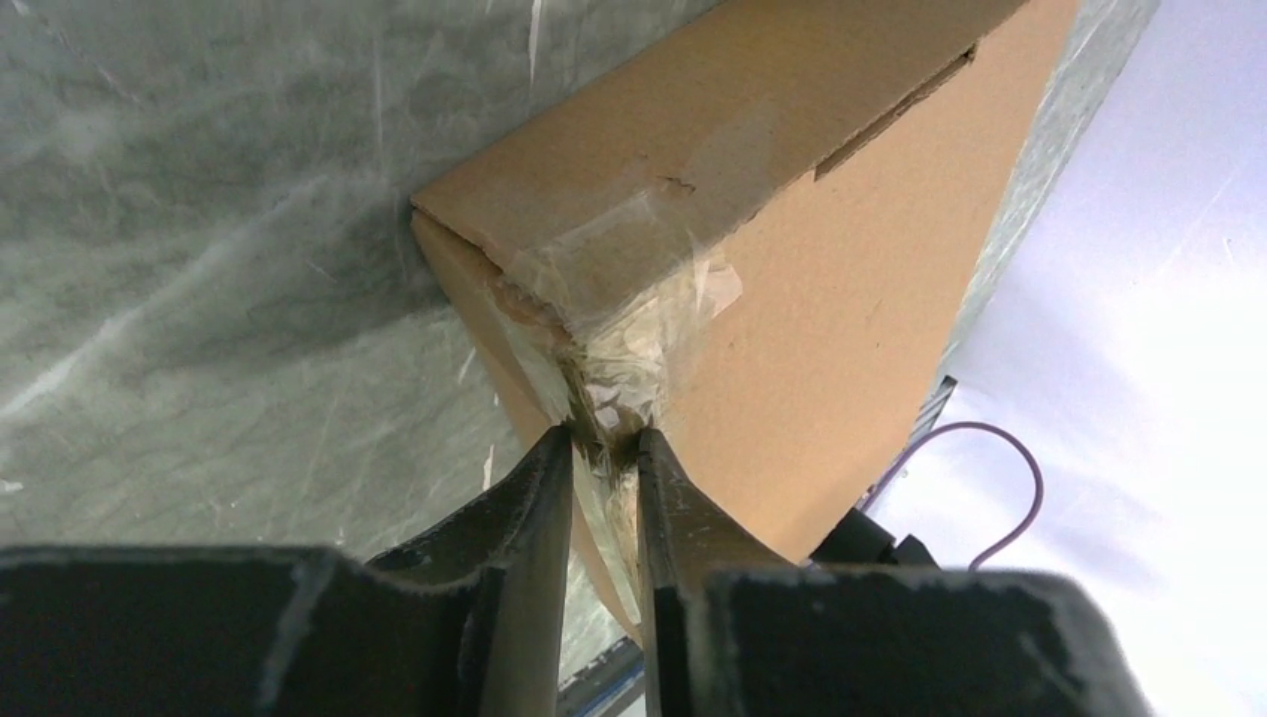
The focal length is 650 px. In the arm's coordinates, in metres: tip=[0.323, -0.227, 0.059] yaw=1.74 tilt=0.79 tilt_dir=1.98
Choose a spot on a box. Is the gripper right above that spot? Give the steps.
Box: pixel (701, 247)
Where the gripper would land: (514, 364)
Offset right in the picture ≈ 0.014 m
Offset up in the picture ≈ 0.050 m
Picture right, in the arm's axes = (cos(yaw), sin(yaw)) = (cos(1.74), sin(1.74)) = (-0.168, 0.986)
Picture up, in the arm's axes = (-sin(yaw), cos(yaw)) = (-0.986, -0.168)
Move = offset right × picture right + offset up × picture up = 0.014 × (-0.168, 0.986) + 0.050 × (-0.986, -0.168) = (-0.052, 0.005) m
Target = tip + move = (0.323, -0.227) + (-0.052, 0.005) = (0.271, -0.222) m
Distance to move = √((-0.052)² + 0.005²) = 0.052 m
Lined up (within 0.02 m)? 0.052 ≥ 0.02, so no
